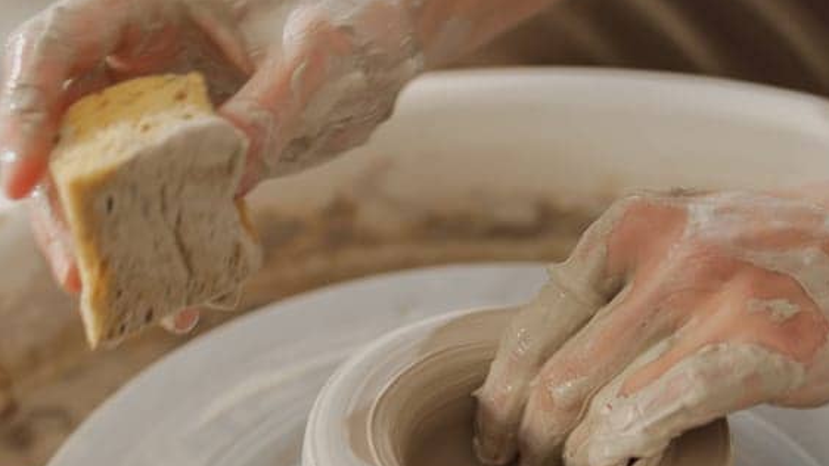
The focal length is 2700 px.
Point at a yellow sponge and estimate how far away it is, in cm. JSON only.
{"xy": [152, 202], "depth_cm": 74.3}
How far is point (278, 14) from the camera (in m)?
0.818
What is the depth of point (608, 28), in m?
1.022
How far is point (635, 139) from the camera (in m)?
0.938
